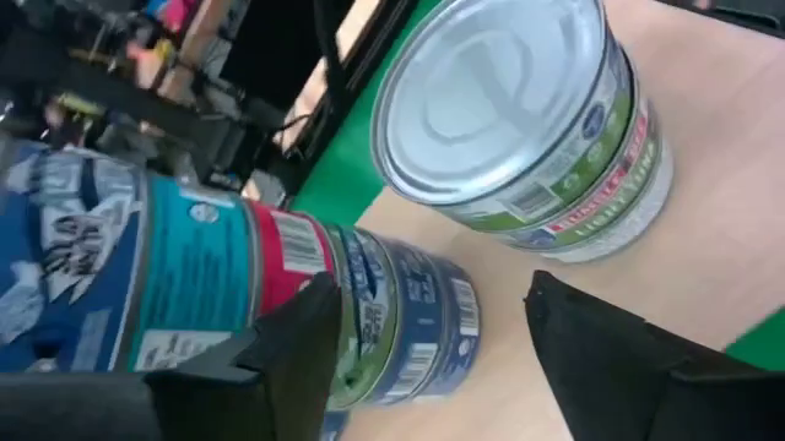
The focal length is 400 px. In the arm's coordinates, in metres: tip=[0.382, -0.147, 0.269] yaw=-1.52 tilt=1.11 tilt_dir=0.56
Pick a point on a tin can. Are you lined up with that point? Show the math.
Tin can: at (198, 294)
Going straight down, the gripper lands at: (576, 351)
Error right in the image ≈ -0.048 m
Error up in the image ≈ -0.001 m
Image right, in the arm's axes = (cos(yaw), sin(yaw)) = (cos(-1.52), sin(-1.52)) = (0.051, -0.999)
Image up, in the arm's axes = (-sin(yaw), cos(yaw)) = (0.999, 0.051)
Move = error right · image right + error up · image up = -0.048 · (0.051, -0.999) + (-0.001) · (0.999, 0.051) = (-0.003, 0.048) m
Goal = tip + move = (0.382, -0.147) + (-0.003, 0.048) = (0.379, -0.099) m
Length of the move = √((-0.003)² + 0.048²) = 0.048 m
Lined up (within 0.02 m)? 0.048 ≥ 0.02, so no
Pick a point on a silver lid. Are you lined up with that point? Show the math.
Silver lid: at (492, 77)
Going straight down, the gripper lands at: (576, 351)
Error right in the image ≈ 0.027 m (measured parallel to the ground, though from here the point appears left of the landing spot)
Error up in the image ≈ 0.071 m
Image right, in the arm's axes = (cos(yaw), sin(yaw)) = (cos(-1.52), sin(-1.52)) = (0.051, -0.999)
Image up, in the arm's axes = (-sin(yaw), cos(yaw)) = (0.999, 0.051)
Move = error right · image right + error up · image up = 0.027 · (0.051, -0.999) + 0.071 · (0.999, 0.051) = (0.072, -0.023) m
Goal = tip + move = (0.382, -0.147) + (0.072, -0.023) = (0.454, -0.170) m
Length of the move = √(0.072² + (-0.023)²) = 0.076 m
Lined up (within 0.02 m)? 0.076 ≥ 0.02, so no
